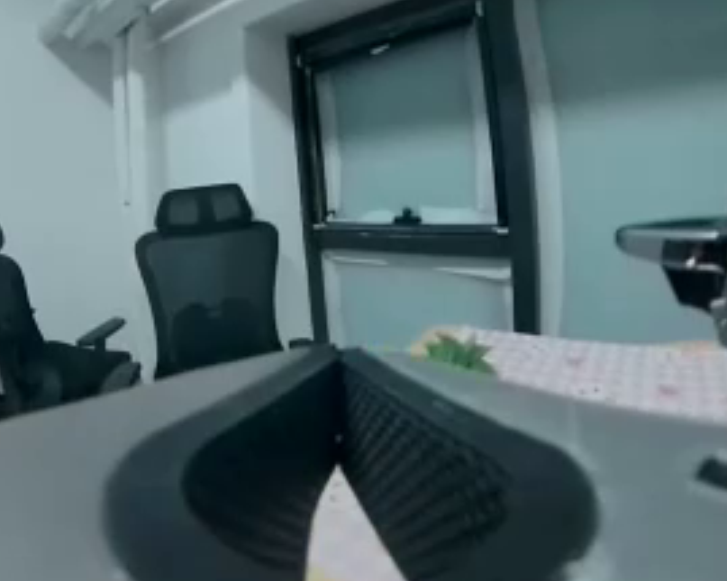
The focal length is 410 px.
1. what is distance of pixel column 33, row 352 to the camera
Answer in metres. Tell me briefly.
Depth: 1.25 m.
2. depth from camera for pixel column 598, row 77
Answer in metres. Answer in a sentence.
I'd say 1.04 m.
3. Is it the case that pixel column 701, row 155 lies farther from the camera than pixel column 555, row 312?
No.
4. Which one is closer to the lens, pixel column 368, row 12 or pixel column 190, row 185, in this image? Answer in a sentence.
Pixel column 368, row 12 is in front.
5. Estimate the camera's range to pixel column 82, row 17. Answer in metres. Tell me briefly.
Roughly 1.44 m.
